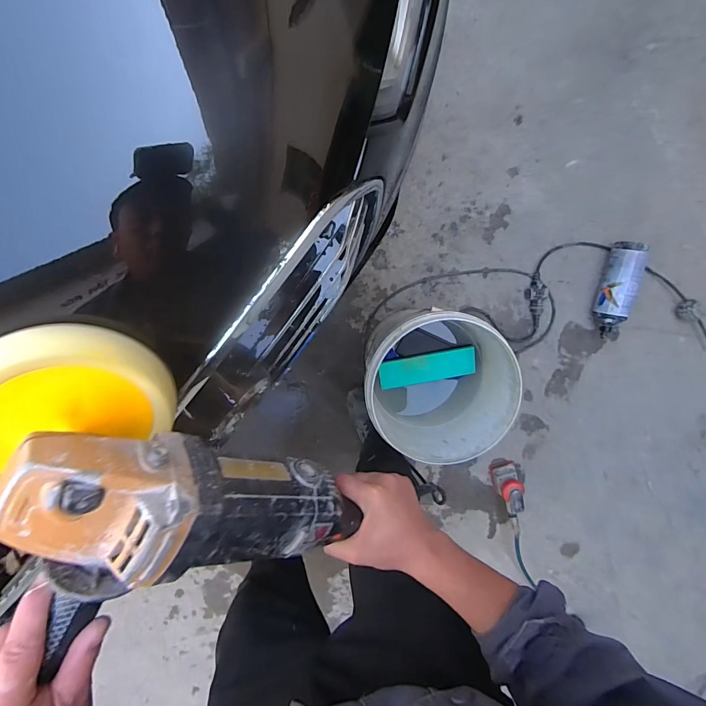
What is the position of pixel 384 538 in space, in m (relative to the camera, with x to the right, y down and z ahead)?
(0.032, 0.193, 0.394)

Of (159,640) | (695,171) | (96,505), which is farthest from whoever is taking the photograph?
(159,640)

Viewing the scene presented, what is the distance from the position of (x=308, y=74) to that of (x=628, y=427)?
140.7 centimetres

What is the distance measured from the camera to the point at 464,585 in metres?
0.391

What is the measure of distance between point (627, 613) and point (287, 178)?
199.4cm

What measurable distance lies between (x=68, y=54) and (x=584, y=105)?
5.004 ft

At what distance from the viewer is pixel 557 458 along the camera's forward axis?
129.5cm

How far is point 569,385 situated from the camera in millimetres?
1234

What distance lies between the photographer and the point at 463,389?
3.555ft

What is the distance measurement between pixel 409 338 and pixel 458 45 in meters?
0.809

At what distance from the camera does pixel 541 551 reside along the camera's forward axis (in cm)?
139.5

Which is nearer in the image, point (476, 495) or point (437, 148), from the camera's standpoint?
point (437, 148)

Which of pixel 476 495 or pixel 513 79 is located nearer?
pixel 513 79

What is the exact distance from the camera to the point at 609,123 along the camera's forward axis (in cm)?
104.4

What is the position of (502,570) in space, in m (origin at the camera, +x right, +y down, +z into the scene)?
(0.534, 0.777, 1.356)

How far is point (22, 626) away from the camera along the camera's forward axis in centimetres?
26.1

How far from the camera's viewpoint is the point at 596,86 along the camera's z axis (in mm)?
1034

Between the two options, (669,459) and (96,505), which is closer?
(96,505)

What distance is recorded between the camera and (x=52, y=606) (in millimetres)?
271

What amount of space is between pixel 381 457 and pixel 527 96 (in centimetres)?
105.0

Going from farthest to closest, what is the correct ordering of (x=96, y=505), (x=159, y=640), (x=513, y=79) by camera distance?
(x=159, y=640)
(x=513, y=79)
(x=96, y=505)

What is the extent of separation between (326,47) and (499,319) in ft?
2.960

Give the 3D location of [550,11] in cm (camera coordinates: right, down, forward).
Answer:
(51.8, -89.4, 99.5)
